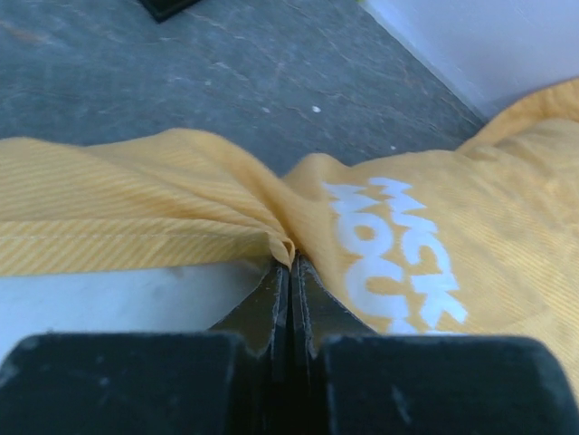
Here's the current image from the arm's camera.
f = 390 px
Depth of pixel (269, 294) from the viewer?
about 4.0 in
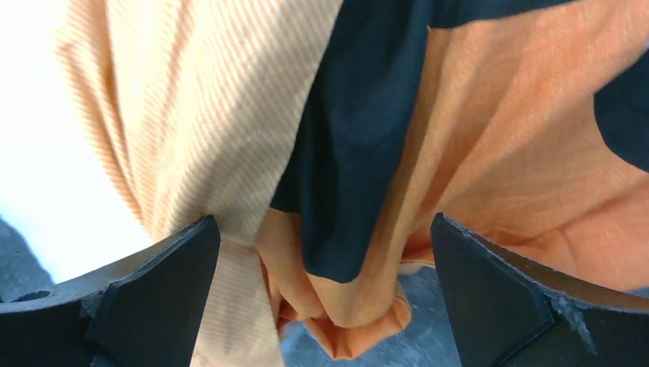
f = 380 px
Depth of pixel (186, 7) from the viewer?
about 4.7 in
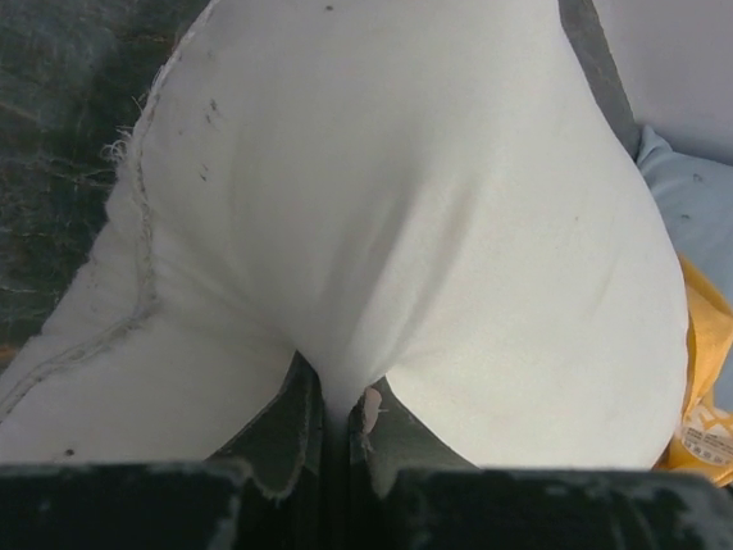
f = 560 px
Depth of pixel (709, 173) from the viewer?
about 31.1 in
